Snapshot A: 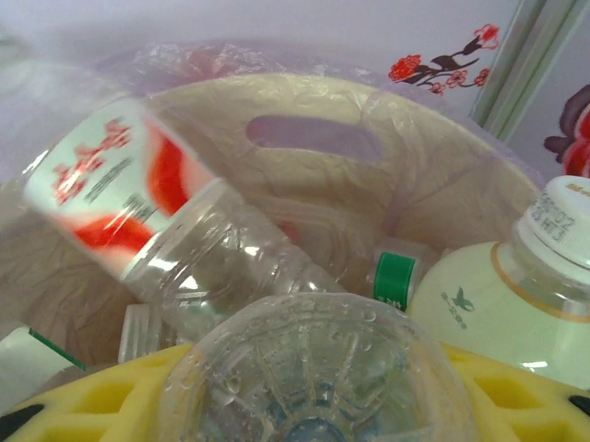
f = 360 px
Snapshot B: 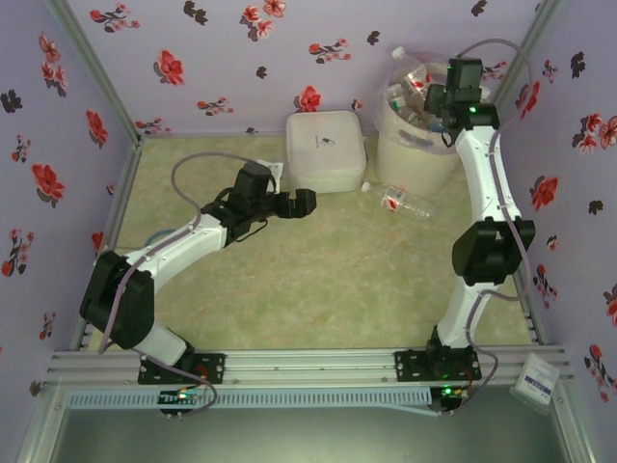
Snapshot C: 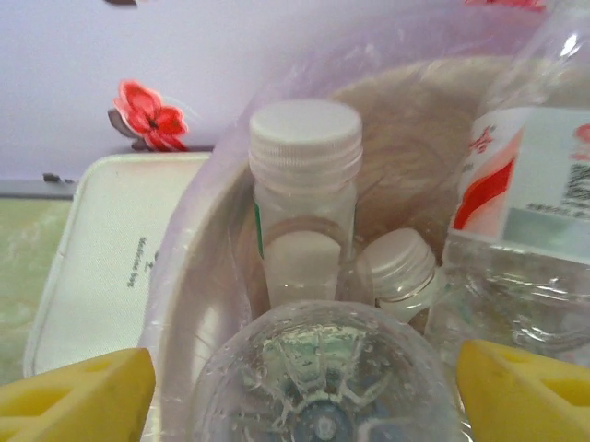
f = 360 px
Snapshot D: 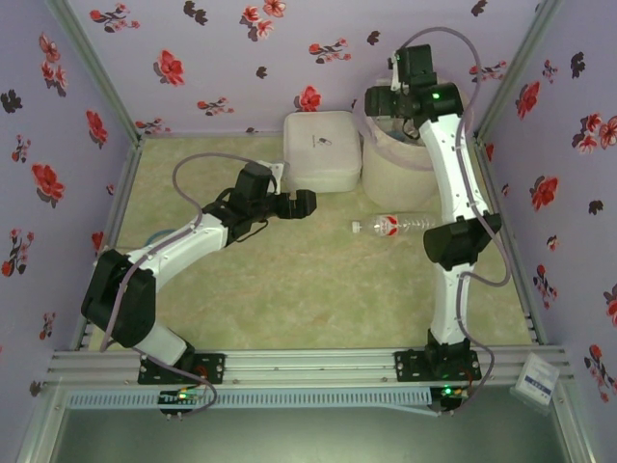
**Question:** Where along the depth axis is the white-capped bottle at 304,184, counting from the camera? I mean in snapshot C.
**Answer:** 0.122 m

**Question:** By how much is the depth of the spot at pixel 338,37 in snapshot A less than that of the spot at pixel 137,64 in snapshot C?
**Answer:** 0.046 m

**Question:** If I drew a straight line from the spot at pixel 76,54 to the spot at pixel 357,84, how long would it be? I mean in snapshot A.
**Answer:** 0.190 m

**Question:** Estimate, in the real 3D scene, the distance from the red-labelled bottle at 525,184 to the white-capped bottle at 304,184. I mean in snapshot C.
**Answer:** 0.075 m

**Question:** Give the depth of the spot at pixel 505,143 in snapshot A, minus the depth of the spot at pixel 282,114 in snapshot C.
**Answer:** 0.261 m

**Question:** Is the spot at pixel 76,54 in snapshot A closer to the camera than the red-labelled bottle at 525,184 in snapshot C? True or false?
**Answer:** false

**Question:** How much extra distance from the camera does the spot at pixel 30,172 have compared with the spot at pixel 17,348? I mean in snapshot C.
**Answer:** 0.092 m

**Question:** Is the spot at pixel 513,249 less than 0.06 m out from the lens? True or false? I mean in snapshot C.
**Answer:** false

